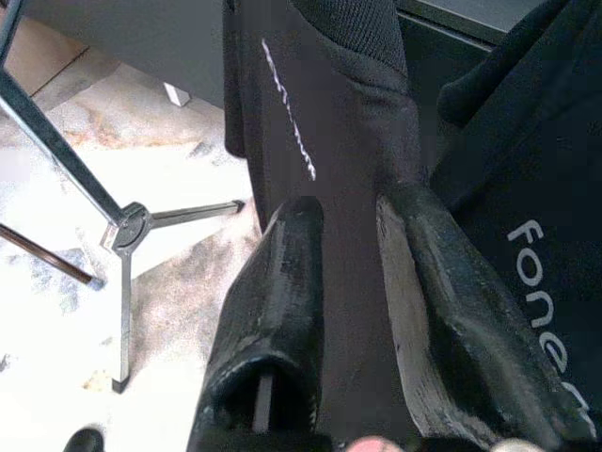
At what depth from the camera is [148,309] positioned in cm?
80.9

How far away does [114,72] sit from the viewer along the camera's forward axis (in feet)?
3.561

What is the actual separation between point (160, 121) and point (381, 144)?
40.10 inches

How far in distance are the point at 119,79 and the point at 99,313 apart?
657mm

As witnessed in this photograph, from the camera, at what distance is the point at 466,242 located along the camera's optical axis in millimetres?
67

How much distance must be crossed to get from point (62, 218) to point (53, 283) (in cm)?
15.9

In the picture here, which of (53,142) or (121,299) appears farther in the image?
(121,299)

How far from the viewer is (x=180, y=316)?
2.636 feet

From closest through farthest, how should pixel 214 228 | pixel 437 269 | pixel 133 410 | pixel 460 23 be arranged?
pixel 437 269 < pixel 460 23 < pixel 133 410 < pixel 214 228

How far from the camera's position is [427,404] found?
6.5 centimetres

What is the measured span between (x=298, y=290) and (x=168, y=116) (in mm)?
1060

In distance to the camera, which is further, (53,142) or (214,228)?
(214,228)

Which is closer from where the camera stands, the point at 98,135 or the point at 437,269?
the point at 437,269

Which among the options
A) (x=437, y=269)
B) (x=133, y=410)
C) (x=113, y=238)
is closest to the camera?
(x=437, y=269)

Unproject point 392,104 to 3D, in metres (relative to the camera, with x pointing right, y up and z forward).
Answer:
(0.026, 0.032, 0.107)

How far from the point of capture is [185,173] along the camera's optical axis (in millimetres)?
946

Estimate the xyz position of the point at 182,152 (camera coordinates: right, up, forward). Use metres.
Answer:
(-0.302, 0.173, 0.971)

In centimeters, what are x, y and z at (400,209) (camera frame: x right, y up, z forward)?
(2.0, 0.2, 7.8)

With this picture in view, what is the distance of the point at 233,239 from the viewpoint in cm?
87.8

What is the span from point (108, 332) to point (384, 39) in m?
0.845

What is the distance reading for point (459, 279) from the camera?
0.199 feet

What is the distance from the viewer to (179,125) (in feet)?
3.294

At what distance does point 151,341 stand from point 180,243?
21.8cm
